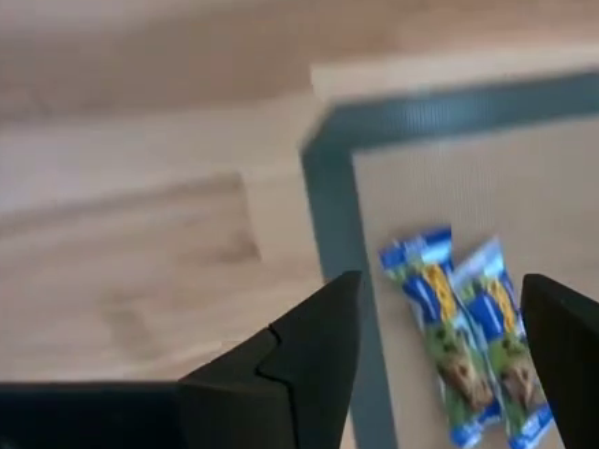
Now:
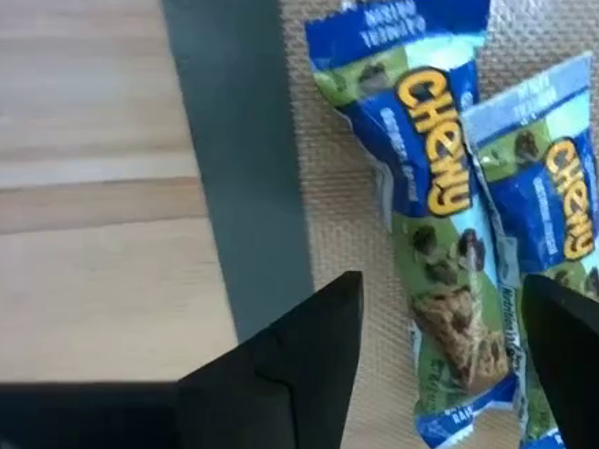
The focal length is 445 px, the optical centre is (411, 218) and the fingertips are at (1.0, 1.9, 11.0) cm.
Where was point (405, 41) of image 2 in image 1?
[421, 254]
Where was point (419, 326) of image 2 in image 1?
[442, 378]
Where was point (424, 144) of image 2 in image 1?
[435, 293]
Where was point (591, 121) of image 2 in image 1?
[504, 266]
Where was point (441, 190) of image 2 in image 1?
[445, 311]
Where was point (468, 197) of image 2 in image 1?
[456, 310]
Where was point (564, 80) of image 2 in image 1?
[487, 251]
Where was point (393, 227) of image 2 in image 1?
[425, 331]
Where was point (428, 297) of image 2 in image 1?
[444, 360]
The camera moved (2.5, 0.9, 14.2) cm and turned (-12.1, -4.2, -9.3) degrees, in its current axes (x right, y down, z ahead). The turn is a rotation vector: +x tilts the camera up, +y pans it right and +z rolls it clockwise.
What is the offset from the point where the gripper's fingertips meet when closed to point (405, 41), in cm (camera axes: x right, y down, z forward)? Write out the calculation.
In image 1: (421, 254)
Lens distortion: small
Corrected for the turn = (421, 254) rotated by (12.1, 4.2, 9.3) degrees = (456, 164)
Disparity in y = 164 - 41 = 123 px
Pixels from centre = 164 - 218 = -54 px
Depth = (focal length × move down - pixels from centre × move ahead) / disparity = (445 × 0.9 - (-54) × 14.2) / 123 = (400.5 - (-766.8)) / 123 = 1167.3 / 123 = 9.5 cm
Right of the camera = (x - centre x) × depth / focal length = (405 - 411) × 9.5 / 445 = -0.1 cm
Down from the camera = (y - centre y) × depth / focal length = (41 - 218) × 9.5 / 445 = -3.8 cm
Offset = (right, down, depth) - fingertips = (-0.1, -3.8, 9.5) - (1.0, 1.9, 11.0) = (-1.1, -5.7, -1.5) cm
Would closing now pinch that exact spot? no
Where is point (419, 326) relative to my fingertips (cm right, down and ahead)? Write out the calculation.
In image 1: (442, 378)
Lens distortion: small
Corrected for the turn = (442, 378) rotated by (12.1, 4.2, 9.3) degrees = (455, 284)
Disparity in y = 284 - 326 = -42 px
Pixels from centre = 284 - 218 = 66 px
Depth = (focal length × move down - pixels from centre × move ahead) / disparity = (445 × 0.9 - 66 × 14.2) / (-42) = (400.5 - 937.2) / (-42) = -536.7 / (-42) = 12.8 cm
Right of the camera = (x - centre x) × depth / focal length = (419 - 411) × 12.8 / 445 = 0.2 cm
Down from the camera = (y - centre y) × depth / focal length = (326 - 218) × 12.8 / 445 = 3.1 cm
Offset = (right, down, depth) - fingertips = (0.2, 3.1, 12.8) - (1.0, 1.9, 11.0) = (-0.8, 1.2, 1.8) cm
Would closing now pinch that exact spot? maybe
